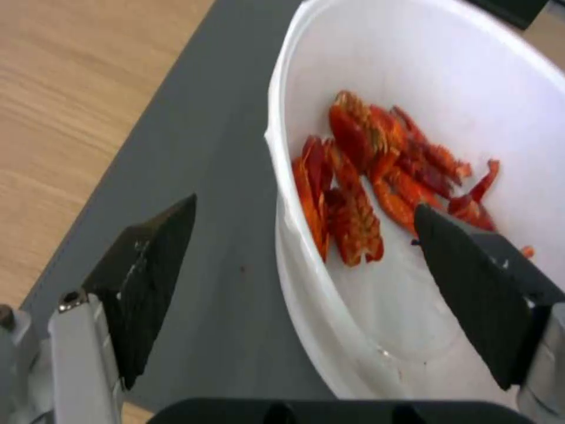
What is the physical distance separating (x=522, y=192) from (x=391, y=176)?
0.094 metres

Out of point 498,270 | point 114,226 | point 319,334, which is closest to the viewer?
point 498,270

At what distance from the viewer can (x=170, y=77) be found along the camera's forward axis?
243mm

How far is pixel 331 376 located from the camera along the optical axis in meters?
0.161

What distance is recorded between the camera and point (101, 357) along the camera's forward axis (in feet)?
0.217

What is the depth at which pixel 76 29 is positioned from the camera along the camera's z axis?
240 mm

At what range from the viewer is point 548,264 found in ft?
0.620

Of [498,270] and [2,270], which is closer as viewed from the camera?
[498,270]

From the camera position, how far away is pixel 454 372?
0.606ft

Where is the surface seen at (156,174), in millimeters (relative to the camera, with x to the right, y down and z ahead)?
(-89, -22, 202)

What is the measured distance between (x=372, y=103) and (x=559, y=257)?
148 mm

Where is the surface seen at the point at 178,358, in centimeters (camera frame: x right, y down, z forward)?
(-5.8, 6.1, 16.0)

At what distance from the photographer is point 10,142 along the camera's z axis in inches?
7.28

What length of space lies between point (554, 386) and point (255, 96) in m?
0.239

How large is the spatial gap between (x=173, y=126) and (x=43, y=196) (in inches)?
3.57

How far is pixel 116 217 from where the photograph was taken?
0.599 feet

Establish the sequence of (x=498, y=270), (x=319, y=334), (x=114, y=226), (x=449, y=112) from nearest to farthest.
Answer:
(x=498, y=270)
(x=319, y=334)
(x=114, y=226)
(x=449, y=112)

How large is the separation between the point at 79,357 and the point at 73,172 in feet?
0.528

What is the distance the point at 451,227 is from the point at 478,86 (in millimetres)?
164

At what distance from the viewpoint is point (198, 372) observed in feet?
0.525

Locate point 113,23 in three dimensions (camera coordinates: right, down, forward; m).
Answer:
(-0.151, -0.129, 0.254)

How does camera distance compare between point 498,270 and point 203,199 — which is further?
point 203,199

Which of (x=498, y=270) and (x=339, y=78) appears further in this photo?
(x=339, y=78)
